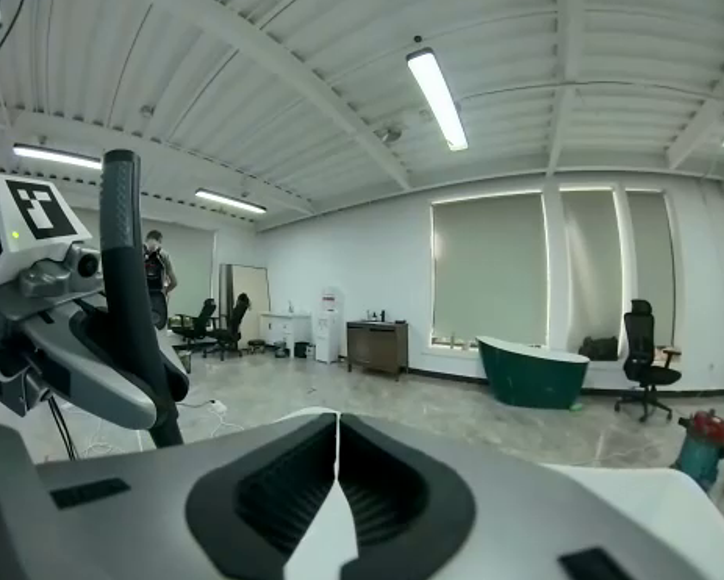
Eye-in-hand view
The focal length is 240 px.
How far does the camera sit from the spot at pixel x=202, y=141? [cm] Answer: 226.1
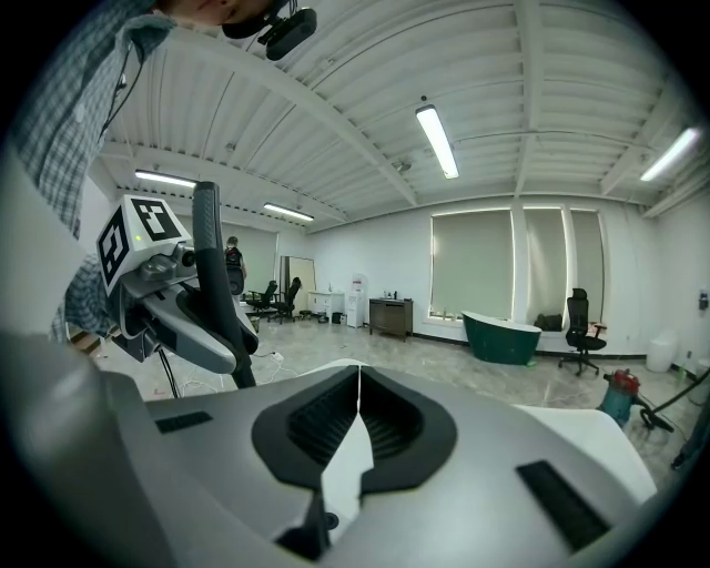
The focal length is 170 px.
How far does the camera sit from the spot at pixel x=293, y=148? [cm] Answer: 198.6
